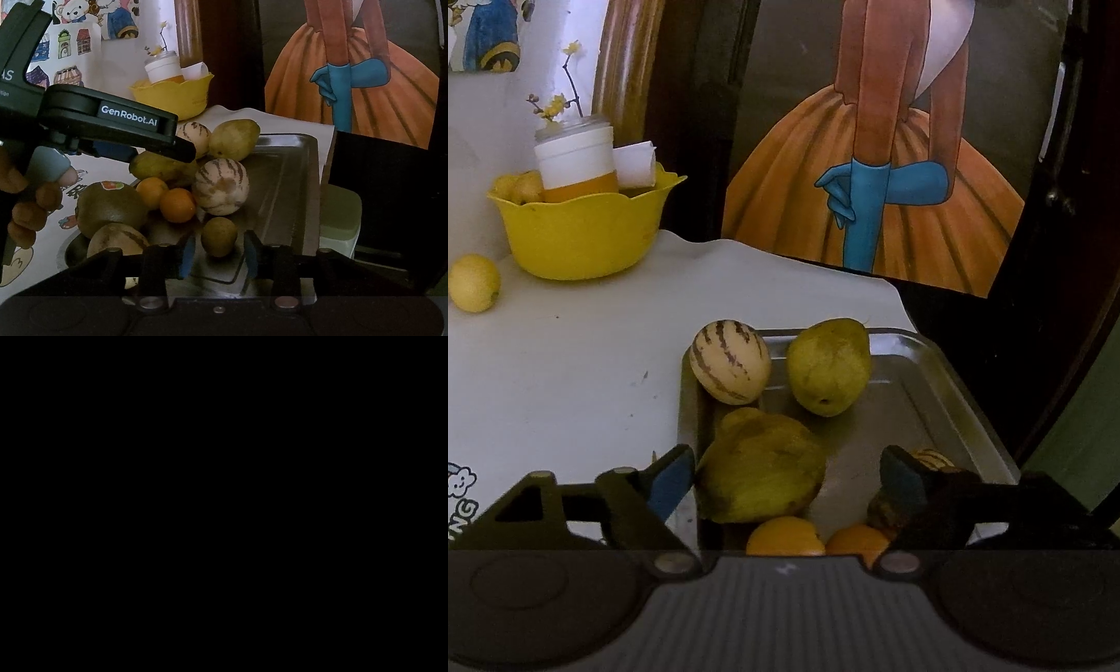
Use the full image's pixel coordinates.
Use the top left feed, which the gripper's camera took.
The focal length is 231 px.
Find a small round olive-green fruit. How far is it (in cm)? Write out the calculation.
Pixel: (218, 235)
Edges: (214, 257), (222, 217)
Size in pixels = √((222 − 214)² + (257 − 217)²) = 41 px
True size ≈ 3.1 cm
Depth = focal length × true size / size in pixels = 231 × 3.1 / 41 = 17.5 cm
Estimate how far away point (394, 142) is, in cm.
58.1
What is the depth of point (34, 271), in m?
0.15
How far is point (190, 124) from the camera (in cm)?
32.1
